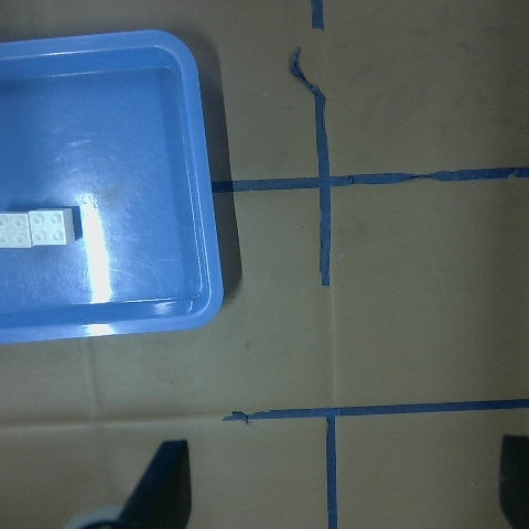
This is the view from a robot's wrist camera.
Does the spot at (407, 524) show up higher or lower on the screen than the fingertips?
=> lower
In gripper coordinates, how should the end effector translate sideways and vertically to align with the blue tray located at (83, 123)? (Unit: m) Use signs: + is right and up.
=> -0.21, 0.15
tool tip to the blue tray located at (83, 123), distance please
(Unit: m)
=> 0.42
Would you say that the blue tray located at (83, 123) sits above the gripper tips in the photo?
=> yes
